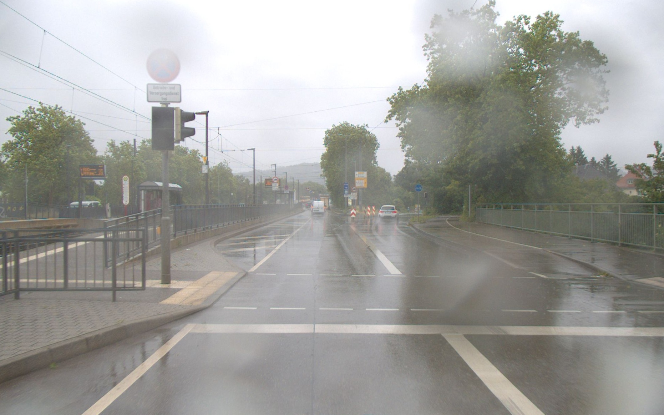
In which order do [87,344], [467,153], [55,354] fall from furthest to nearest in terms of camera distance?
[467,153] → [87,344] → [55,354]

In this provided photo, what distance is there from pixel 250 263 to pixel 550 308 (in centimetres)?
796

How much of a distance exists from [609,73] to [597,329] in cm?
3275

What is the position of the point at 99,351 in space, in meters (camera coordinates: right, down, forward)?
(-2.39, 1.41, 5.98)

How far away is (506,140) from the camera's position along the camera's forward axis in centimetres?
3530

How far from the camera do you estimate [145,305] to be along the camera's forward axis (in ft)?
26.7

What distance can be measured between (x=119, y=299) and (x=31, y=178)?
59.3 m

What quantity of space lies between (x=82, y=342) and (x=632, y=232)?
16.3 meters

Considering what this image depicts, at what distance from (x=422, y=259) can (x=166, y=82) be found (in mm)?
38689

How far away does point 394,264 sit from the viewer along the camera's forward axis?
14.6m

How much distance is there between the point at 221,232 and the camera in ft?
82.3

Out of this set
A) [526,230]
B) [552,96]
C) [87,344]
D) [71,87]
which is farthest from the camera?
[552,96]

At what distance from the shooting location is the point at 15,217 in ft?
102

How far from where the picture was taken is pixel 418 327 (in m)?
7.27

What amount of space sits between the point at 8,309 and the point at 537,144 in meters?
34.0

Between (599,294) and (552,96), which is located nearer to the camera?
(599,294)

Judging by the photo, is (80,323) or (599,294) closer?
(80,323)

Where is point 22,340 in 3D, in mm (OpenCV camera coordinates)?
(-3098, 1270, 5836)

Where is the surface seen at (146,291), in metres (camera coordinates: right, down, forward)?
(-3.04, 1.31, 9.49)

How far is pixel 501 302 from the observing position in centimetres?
903

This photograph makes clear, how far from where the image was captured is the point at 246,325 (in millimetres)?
7287

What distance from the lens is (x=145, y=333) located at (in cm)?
679

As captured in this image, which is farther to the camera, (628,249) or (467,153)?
(467,153)
